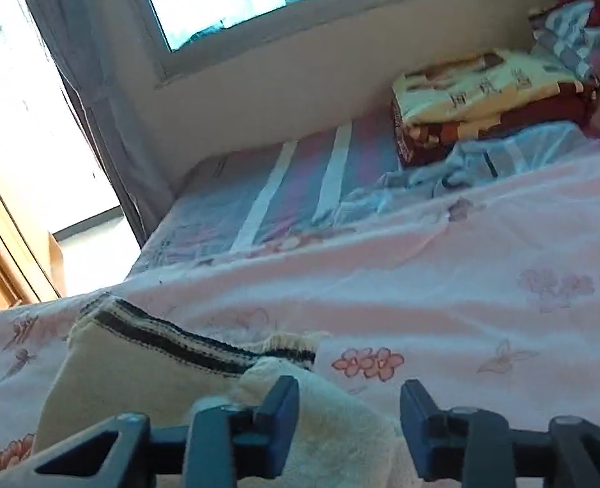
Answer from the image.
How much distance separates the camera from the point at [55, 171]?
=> Around 105.3 in.
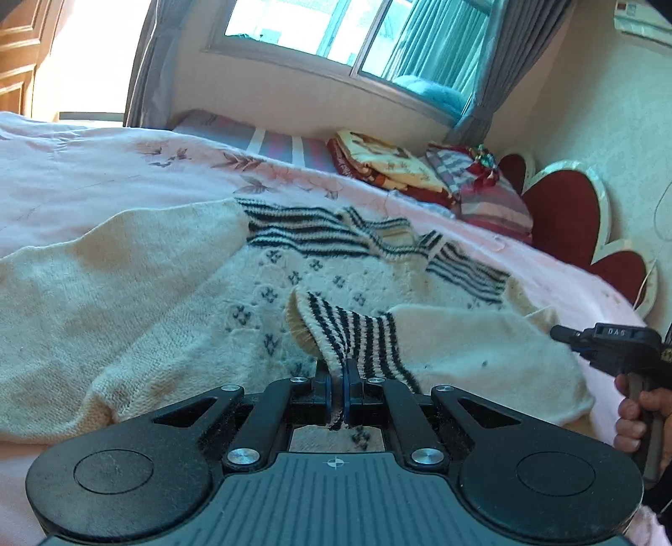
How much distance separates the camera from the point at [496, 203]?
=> Around 48.2 in.
